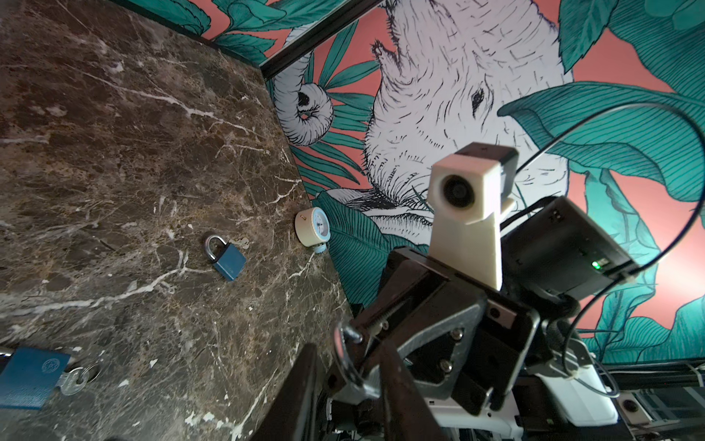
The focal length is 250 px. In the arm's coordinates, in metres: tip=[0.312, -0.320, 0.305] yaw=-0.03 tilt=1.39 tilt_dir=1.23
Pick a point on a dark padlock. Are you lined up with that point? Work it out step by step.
Dark padlock: at (228, 264)
Where the gripper would land if it went straight down: (33, 412)
Error right in the picture ≈ 0.110 m
Error up in the picture ≈ 0.183 m
Picture right, in the arm's axes = (cos(yaw), sin(yaw)) = (cos(-0.03), sin(-0.03)) = (1.000, -0.030)
Picture up, in the arm's axes = (-sin(yaw), cos(yaw)) = (0.030, 1.000)
Move = error right * picture right + error up * picture up = 0.110 * (1.000, -0.030) + 0.183 * (0.030, 1.000) = (0.115, 0.180) m
Target = tip + move = (0.312, -0.320) + (0.115, 0.180) = (0.427, -0.140) m
Length of the move = sqrt(0.115^2 + 0.180^2) = 0.214 m
Lined up (within 0.02 m)? 0.214 >= 0.02, so no
